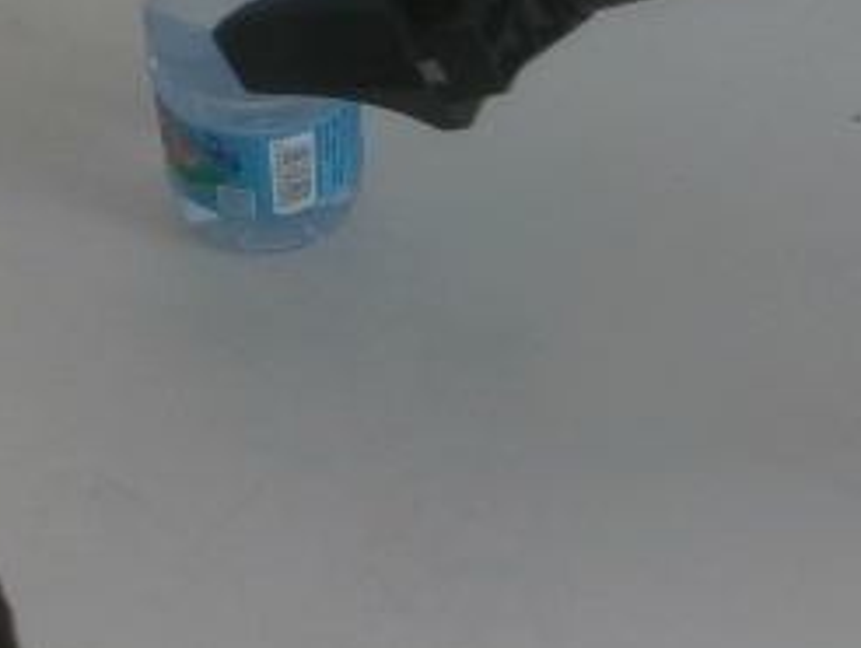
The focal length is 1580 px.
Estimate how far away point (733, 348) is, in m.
0.500
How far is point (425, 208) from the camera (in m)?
0.534
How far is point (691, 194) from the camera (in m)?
0.542
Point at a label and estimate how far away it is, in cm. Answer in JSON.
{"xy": [246, 173], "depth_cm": 48.4}
